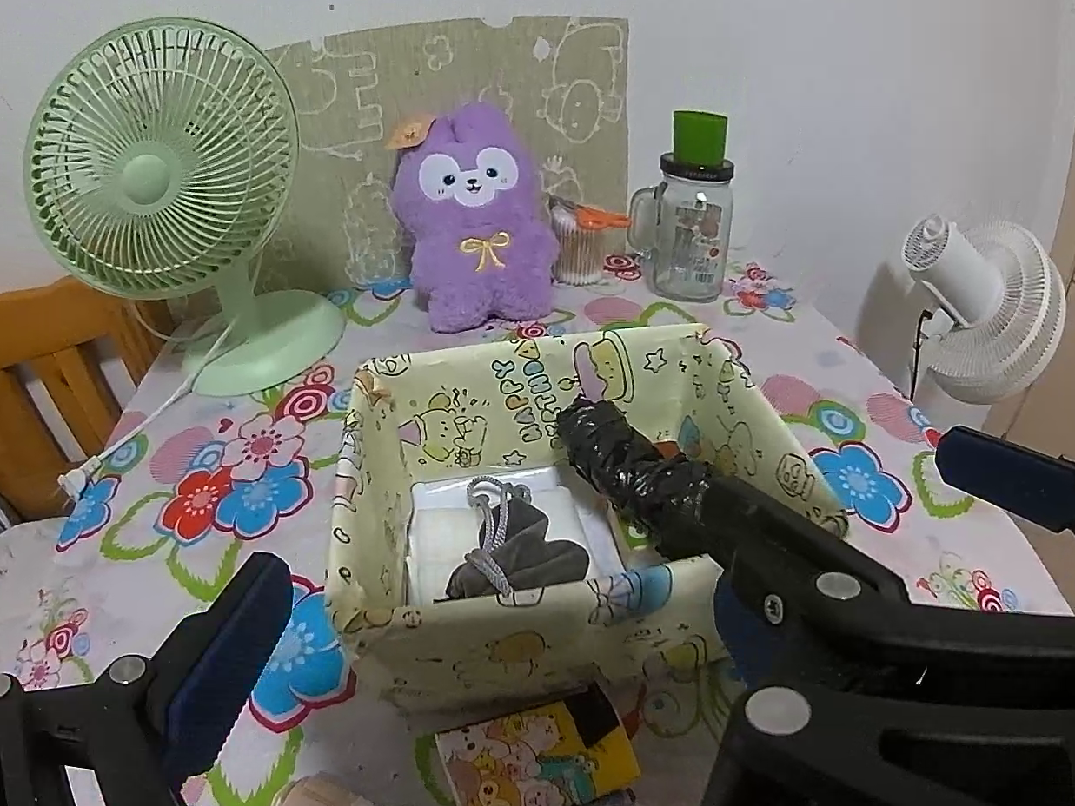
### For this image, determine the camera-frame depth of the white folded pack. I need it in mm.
302

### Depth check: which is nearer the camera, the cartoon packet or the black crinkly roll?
cartoon packet

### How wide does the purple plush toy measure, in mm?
142

